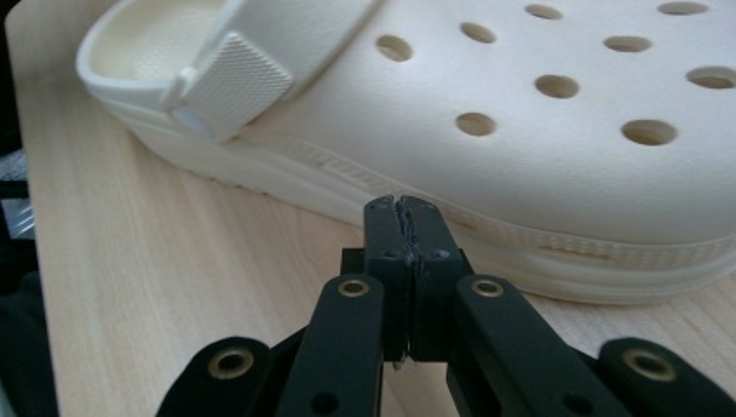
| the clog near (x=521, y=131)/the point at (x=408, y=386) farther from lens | the point at (x=408, y=386) |
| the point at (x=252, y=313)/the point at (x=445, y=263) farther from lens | the point at (x=252, y=313) |
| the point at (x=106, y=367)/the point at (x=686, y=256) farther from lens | the point at (x=106, y=367) |
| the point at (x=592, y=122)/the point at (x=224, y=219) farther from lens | the point at (x=224, y=219) |
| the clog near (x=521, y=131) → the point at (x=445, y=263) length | 4.7 centimetres |
